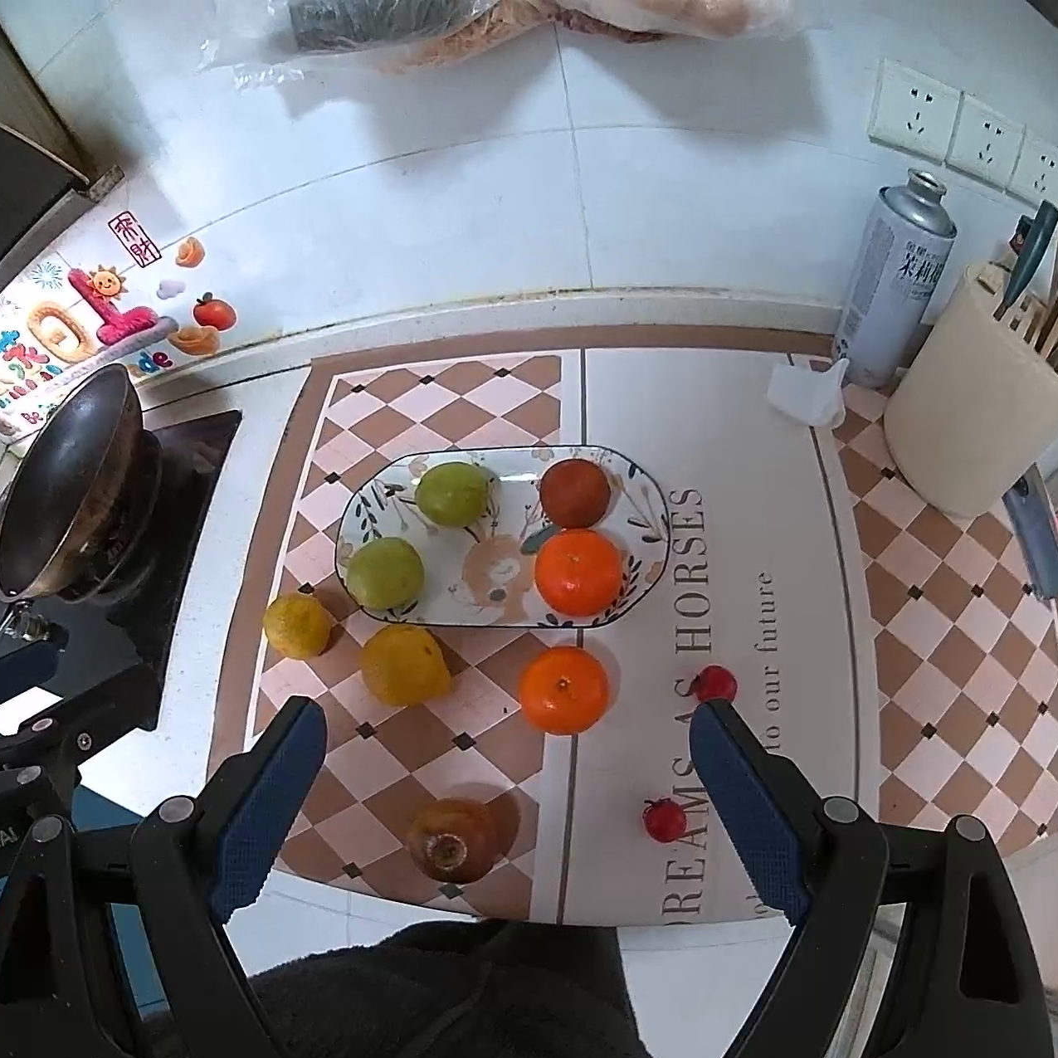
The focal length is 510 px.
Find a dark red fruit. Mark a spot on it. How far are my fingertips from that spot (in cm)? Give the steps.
Where the fingertips would meet: pixel (509, 705), depth ≈ 12.9 cm
Dark red fruit: pixel (576, 494), depth ≈ 37.7 cm
Forward = object depth - fingertip depth = 37.7 - 12.9 = 24.8 cm
Right of the fingertips ≈ 5.1 cm
Down from the fingertips ≈ -8.9 cm
Total distance = √(forward² + right² + down²) = √(24.8² + 5.1² + (-8.9)²) = 26.8 cm
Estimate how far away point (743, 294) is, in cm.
44.8
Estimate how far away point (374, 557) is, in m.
0.39
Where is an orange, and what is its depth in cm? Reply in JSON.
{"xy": [576, 571], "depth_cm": 35.3}
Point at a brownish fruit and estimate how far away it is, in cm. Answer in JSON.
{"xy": [450, 839], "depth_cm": 30.0}
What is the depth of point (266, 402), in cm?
57.6
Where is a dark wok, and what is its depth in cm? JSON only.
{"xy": [71, 485], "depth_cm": 51.0}
